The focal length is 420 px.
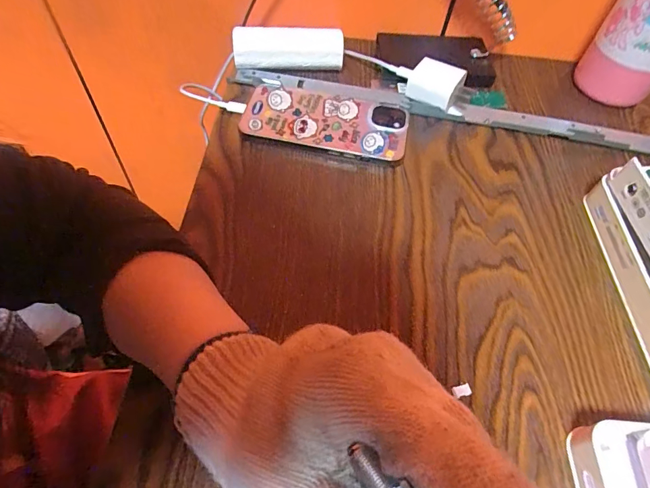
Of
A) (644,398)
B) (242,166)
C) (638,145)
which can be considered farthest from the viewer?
(638,145)

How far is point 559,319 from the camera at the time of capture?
28.8cm

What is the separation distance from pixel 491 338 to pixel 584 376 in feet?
0.199

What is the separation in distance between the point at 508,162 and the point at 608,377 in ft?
0.590

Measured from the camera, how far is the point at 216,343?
7.26 inches

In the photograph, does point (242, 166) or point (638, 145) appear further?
point (638, 145)

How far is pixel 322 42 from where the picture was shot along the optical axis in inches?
14.68

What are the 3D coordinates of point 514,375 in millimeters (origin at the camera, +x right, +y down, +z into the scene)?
(120, 83, 265)

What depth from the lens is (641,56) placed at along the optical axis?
36.6 cm

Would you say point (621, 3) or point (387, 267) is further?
point (621, 3)

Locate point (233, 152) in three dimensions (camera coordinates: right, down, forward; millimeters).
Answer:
(-75, -75, 346)

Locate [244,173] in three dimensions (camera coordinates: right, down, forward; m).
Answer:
(-0.064, -0.056, 0.335)

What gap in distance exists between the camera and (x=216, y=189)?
326 millimetres

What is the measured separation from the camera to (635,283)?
0.961 feet

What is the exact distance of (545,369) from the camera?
10.61 inches

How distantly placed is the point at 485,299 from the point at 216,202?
0.685ft

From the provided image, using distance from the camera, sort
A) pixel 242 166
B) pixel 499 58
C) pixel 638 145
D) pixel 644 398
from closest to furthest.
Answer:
1. pixel 644 398
2. pixel 242 166
3. pixel 638 145
4. pixel 499 58

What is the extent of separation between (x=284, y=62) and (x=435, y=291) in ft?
0.832

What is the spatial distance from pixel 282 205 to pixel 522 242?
18.4 centimetres

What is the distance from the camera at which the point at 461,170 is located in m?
0.353

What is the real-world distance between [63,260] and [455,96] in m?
0.336

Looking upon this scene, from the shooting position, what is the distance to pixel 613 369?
10.66 inches
